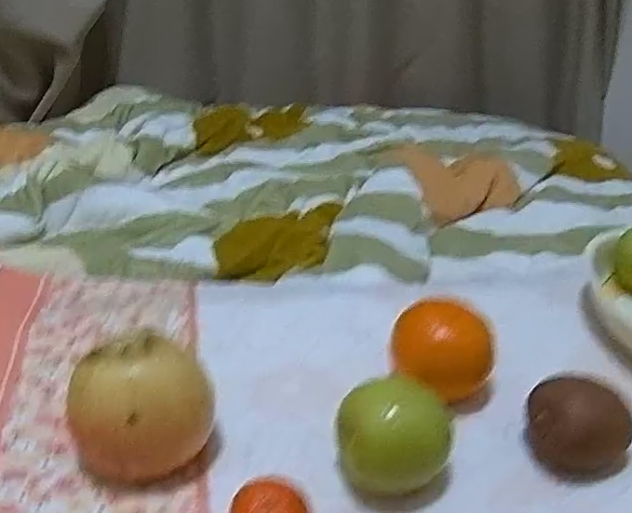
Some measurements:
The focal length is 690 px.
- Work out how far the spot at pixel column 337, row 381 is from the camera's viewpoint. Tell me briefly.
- 38.7 cm, roughly.
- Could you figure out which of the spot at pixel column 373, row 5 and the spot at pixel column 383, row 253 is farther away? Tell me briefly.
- The spot at pixel column 373, row 5 is further away.
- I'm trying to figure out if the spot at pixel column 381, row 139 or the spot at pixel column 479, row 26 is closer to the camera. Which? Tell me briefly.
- The spot at pixel column 381, row 139, by the look of it.
